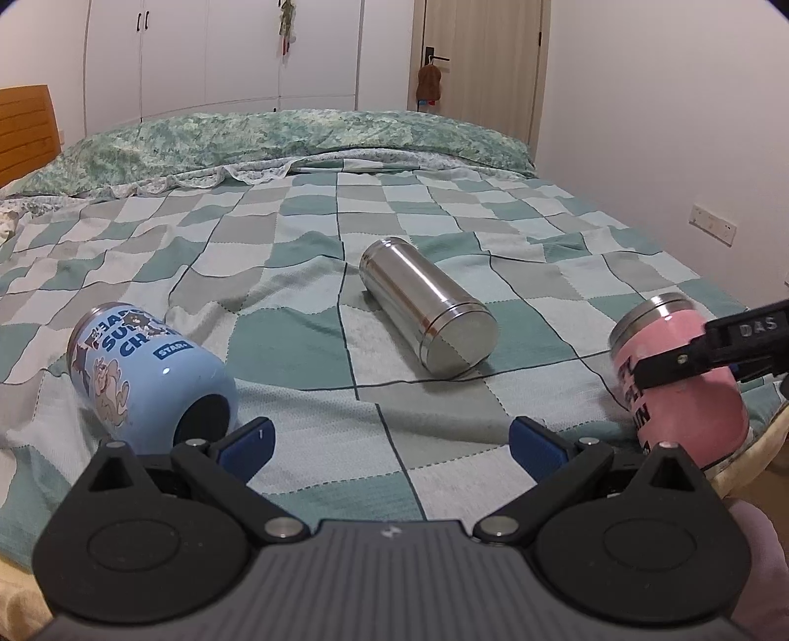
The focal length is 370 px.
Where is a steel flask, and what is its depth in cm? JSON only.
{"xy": [427, 308], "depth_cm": 27.4}
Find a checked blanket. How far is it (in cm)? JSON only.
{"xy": [306, 237], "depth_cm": 49.8}
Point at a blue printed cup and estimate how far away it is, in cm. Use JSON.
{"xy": [143, 375], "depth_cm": 15.7}
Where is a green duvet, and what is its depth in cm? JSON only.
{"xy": [296, 133], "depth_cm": 88.9}
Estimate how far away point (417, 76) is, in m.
1.814
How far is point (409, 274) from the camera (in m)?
0.311
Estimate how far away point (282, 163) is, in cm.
84.4
